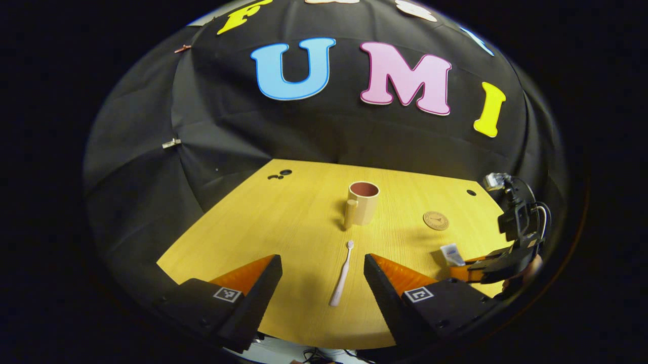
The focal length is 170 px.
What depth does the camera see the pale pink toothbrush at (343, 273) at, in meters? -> 0.263 m
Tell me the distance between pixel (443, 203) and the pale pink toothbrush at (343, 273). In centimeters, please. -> 45.3 cm
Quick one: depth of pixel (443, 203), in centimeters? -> 46.0 cm
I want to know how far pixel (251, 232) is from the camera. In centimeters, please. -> 35.5 cm
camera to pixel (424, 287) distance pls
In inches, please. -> 2.6 in
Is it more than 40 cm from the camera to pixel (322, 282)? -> No
